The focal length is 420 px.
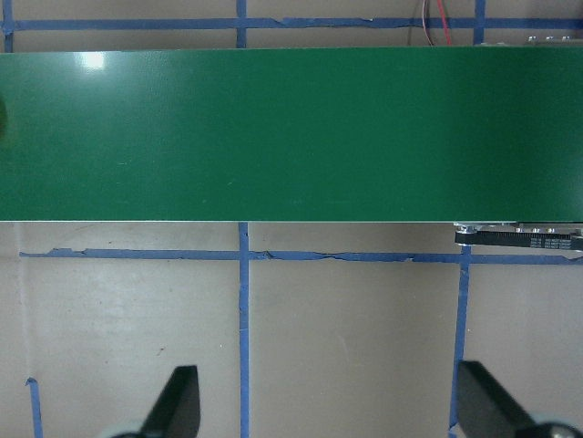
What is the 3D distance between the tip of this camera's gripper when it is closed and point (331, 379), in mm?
344

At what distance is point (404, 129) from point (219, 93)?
163 mm

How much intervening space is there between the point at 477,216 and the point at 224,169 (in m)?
0.229

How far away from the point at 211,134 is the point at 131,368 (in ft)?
0.959

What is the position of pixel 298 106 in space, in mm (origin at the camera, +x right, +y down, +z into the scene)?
(4, -98, 368)

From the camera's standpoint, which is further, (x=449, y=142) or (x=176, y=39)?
(x=176, y=39)

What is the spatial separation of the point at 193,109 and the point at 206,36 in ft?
0.358

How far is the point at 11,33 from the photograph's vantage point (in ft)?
1.429

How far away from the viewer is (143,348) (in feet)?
1.580

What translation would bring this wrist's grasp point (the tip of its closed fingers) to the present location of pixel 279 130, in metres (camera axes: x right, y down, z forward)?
(-0.024, -0.136, 0.211)

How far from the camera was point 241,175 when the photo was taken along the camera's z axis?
1.240 ft

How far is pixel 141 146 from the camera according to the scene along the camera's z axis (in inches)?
14.86

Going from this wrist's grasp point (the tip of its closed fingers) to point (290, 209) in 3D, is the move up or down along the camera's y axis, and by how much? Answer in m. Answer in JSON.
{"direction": "up", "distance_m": 0.066}

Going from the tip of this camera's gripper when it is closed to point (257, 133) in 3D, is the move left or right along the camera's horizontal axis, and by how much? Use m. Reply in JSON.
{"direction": "left", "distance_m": 0.043}

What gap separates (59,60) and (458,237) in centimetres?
40.0

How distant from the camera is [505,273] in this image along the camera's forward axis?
45.6 cm

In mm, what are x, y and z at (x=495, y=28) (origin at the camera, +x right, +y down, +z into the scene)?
(201, -190, 421)

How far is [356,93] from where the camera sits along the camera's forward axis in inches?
14.35

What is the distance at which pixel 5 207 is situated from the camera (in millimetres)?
389

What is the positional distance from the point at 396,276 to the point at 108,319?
325 mm

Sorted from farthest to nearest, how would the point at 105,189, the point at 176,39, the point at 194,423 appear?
the point at 176,39
the point at 105,189
the point at 194,423

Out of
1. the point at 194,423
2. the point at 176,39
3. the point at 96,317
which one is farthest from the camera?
the point at 96,317

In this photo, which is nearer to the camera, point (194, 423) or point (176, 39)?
point (194, 423)

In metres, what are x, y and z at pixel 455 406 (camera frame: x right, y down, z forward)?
(0.183, 0.213, 0.480)

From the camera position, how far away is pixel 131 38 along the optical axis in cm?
43.4

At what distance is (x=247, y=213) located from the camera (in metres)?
0.382

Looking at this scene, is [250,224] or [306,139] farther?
[250,224]
